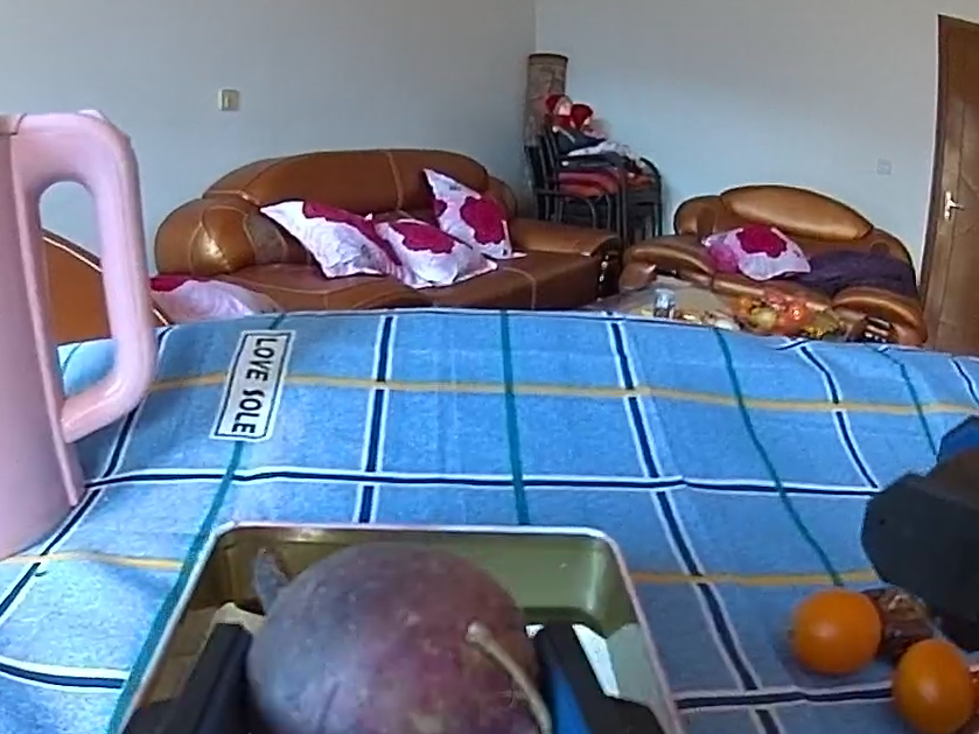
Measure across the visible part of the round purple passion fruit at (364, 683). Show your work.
True span ≈ 4.3 cm
Endpoints: (248, 704), (535, 653)
Apparent span = √((535 - 248)² + (704 - 653)²) = 291 px
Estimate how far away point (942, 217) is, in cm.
297.5
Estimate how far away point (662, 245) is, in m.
3.24
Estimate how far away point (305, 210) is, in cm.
234.5
